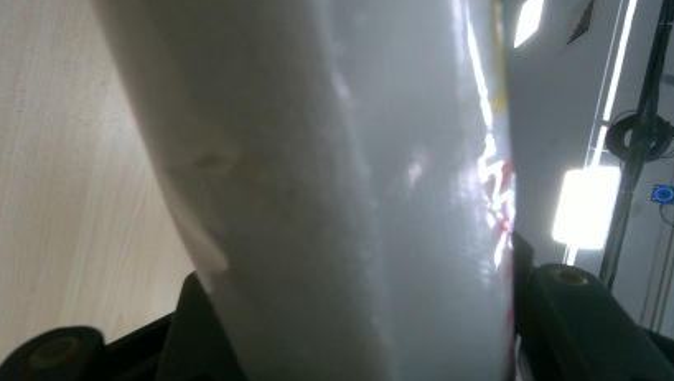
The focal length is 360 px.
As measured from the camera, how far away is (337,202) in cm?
5.2

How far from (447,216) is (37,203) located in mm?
211

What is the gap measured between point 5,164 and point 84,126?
0.156 feet

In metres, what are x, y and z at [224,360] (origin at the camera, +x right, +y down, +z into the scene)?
(-0.019, 0.029, 0.060)

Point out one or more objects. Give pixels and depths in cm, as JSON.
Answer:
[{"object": "bag", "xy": [333, 183], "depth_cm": 5.1}]

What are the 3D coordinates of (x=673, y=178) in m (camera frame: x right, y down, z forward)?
(1.138, -0.039, 1.210)

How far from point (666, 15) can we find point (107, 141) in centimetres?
158.7

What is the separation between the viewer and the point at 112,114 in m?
0.222

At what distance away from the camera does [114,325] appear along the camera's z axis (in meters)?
0.282

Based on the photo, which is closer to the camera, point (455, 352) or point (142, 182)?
point (455, 352)

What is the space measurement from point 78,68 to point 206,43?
0.190 meters

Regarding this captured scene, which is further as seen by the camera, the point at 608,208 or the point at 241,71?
the point at 608,208

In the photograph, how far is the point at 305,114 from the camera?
4.9 cm

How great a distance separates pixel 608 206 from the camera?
128.3cm

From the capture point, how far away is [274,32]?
0.149ft

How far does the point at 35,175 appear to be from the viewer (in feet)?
0.580

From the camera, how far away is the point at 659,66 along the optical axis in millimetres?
1155

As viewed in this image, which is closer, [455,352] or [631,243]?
[455,352]
